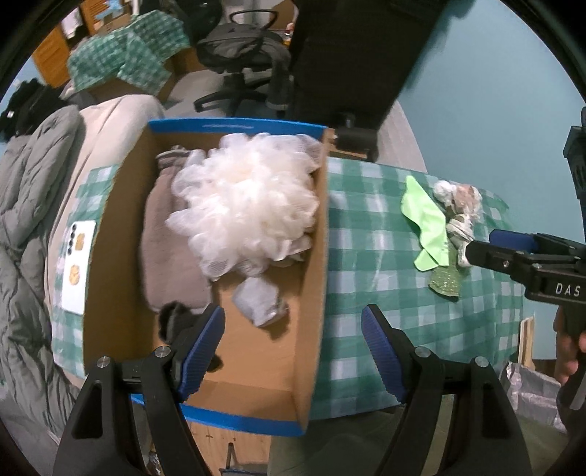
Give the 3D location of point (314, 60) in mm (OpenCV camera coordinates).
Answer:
(92, -770, 692)

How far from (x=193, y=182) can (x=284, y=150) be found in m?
0.094

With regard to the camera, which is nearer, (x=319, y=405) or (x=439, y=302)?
(x=319, y=405)

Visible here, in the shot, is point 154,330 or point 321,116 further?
point 321,116

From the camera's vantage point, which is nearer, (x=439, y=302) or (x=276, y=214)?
(x=276, y=214)

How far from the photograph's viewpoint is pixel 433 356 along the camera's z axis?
0.067 m

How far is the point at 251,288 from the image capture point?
23.3 centimetres

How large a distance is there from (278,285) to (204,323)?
7.54 inches

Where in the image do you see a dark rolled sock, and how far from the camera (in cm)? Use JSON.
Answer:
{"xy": [171, 322], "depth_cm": 21.5}

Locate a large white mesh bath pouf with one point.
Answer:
(241, 205)

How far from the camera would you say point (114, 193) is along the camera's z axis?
0.615 feet

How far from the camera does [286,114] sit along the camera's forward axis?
1223 millimetres

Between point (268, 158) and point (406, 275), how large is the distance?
0.256m

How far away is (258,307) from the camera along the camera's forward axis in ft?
0.746

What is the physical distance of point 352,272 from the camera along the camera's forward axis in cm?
30.0

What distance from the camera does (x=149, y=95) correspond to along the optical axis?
762 millimetres

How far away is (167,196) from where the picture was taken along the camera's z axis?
24.4cm

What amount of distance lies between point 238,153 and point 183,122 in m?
0.110

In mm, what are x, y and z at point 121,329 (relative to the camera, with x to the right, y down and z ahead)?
(-211, 103, 206)

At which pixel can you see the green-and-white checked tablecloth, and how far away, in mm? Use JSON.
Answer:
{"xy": [381, 256], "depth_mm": 311}

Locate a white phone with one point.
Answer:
[77, 266]
